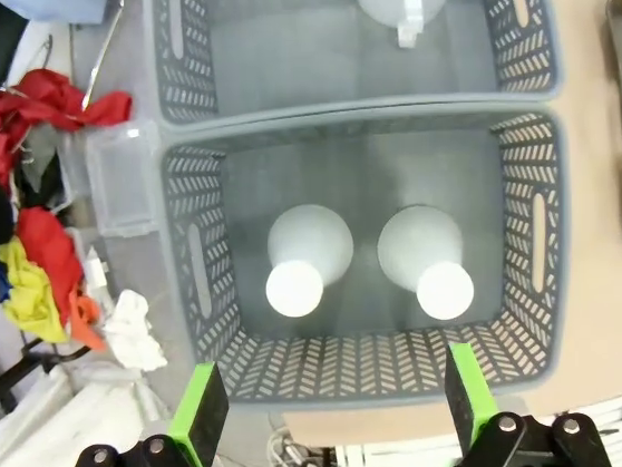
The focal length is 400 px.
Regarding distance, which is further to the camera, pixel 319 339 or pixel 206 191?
pixel 319 339

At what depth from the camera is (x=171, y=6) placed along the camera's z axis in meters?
0.29

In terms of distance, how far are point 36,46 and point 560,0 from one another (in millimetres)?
1792

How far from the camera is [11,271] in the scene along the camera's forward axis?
1156 mm

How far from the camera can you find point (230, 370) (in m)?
0.36

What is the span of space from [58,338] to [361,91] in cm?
134.6

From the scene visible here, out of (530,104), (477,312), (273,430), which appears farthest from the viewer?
(273,430)

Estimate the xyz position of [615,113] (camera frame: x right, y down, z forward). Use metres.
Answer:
(0.341, -0.138, 0.347)

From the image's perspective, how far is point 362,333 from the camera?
1.375 feet

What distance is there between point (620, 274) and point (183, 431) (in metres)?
0.49

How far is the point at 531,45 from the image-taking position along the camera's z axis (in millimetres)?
270

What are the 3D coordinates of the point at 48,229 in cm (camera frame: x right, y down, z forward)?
(-91.5, -2.5, 121.0)

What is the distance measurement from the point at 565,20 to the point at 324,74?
0.28 meters

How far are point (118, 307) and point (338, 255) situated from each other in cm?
129.5

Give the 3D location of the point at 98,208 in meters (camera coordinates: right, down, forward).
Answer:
(-0.779, -0.097, 1.349)

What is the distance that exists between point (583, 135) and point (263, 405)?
0.42 m

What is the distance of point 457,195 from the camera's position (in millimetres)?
383

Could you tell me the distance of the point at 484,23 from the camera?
1.138 feet

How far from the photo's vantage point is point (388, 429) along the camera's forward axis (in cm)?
44.7

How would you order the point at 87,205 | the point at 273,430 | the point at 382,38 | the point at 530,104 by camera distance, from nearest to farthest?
1. the point at 530,104
2. the point at 382,38
3. the point at 87,205
4. the point at 273,430

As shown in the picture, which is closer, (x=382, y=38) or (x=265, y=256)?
(x=382, y=38)

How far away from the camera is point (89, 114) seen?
1.27 meters

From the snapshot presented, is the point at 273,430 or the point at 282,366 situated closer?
the point at 282,366
